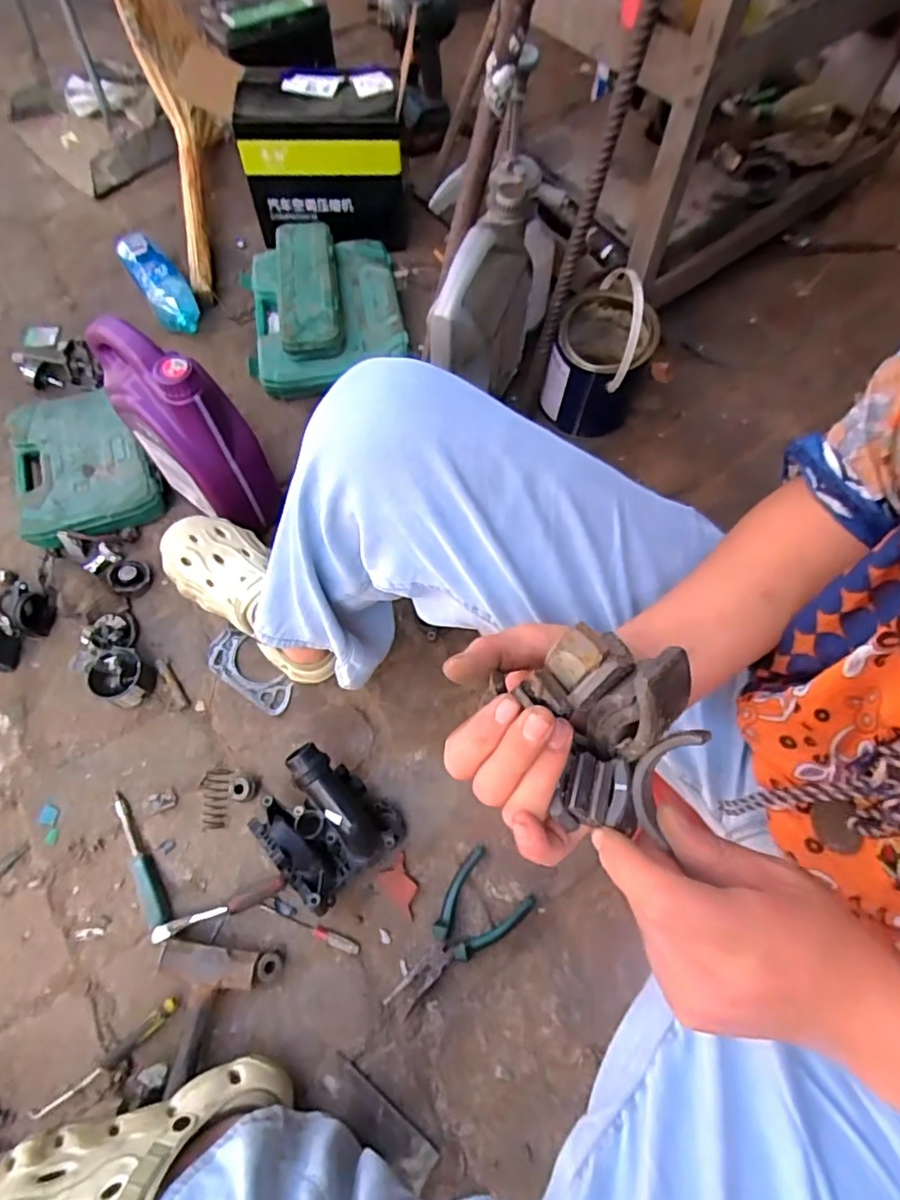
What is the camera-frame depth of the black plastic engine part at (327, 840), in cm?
67.1
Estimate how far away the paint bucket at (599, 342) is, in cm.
90.7
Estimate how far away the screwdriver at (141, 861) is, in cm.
68.5
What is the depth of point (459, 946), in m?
0.65
